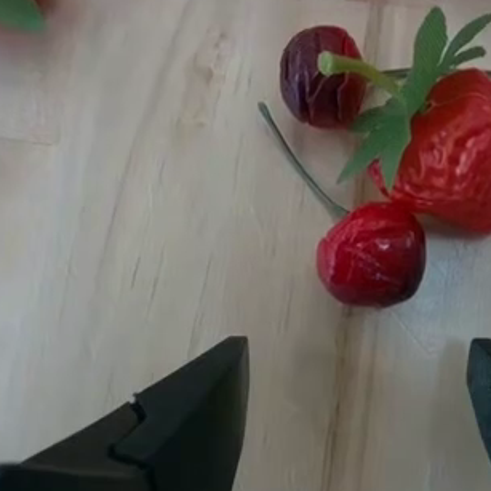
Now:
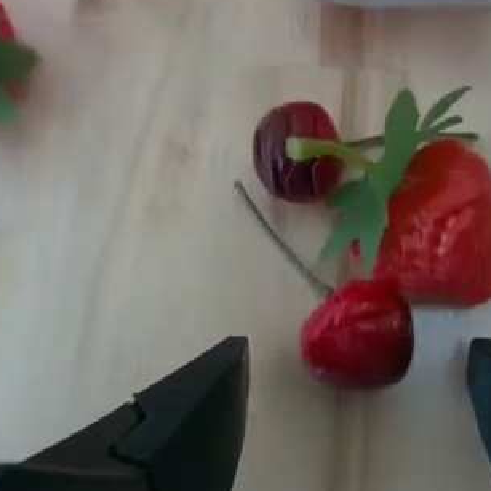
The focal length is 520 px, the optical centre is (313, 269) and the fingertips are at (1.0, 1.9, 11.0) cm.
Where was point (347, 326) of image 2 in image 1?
[362, 242]
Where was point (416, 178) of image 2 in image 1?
[438, 103]
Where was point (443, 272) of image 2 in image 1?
[460, 192]
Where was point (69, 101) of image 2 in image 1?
[96, 18]
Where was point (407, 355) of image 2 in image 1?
[417, 277]
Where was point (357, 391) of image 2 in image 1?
[367, 306]
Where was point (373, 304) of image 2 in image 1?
[388, 222]
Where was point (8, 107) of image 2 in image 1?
[37, 18]
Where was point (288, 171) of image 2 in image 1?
[315, 89]
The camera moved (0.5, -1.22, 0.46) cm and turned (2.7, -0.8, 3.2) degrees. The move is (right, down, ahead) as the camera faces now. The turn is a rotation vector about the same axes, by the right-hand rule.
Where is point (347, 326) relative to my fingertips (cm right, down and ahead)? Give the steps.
Match in image 1: (362, 242)
Lens distortion: small
Without the rotation = (362, 242) rotated by (-2.7, 0.8, -3.2) degrees = (368, 264)
Shift in y = 264 - 326 = -62 px
Pixels from centre = 264 - 269 = -5 px
Depth = (focal length · move down - pixels from centre · move ahead) / shift = (520 · (-1.22) - (-5) · 0.46) / (-62) = (-634.4 - (-2.3)) / (-62) = -632.1 / (-62) = 10.2 cm
Right of the camera = (x - centre x) · depth / focal length = (347 - 313) · 10.2 / 520 = 0.7 cm
Down from the camera = (y - centre y) · depth / focal length = (326 - 269) · 10.2 / 520 = 1.1 cm
From the fingertips = (right, down, depth) - fingertips = (0.7, 1.1, 10.2) - (1.0, 1.9, 11.0) = (-0.3, -0.8, -0.8) cm
Is that point where the fingertips would close? yes
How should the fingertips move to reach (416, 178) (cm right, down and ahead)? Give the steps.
Match in image 1: (438, 103)
Lens distortion: small
Without the rotation = (438, 103) rotated by (-2.7, 0.8, -3.2) degrees = (435, 122)
Shift in y = 122 - 178 = -56 px
Pixels from centre = 122 - 269 = -147 px
Depth = (focal length · move down - pixels from centre · move ahead) / shift = (520 · (-1.22) - (-147) · 0.46) / (-56) = (-634.4 - (-67.62)) / (-56) = -566.78 / (-56) = 10.1 cm
Right of the camera = (x - centre x) · depth / focal length = (416 - 313) · 10.1 / 520 = 2.0 cm
Down from the camera = (y - centre y) · depth / focal length = (178 - 269) · 10.1 / 520 = -1.8 cm
From the fingertips = (right, down, depth) - fingertips = (2.0, -1.8, 10.1) - (1.0, 1.9, 11.0) = (1.0, -3.7, -0.9) cm
Is that point where the fingertips would close? no
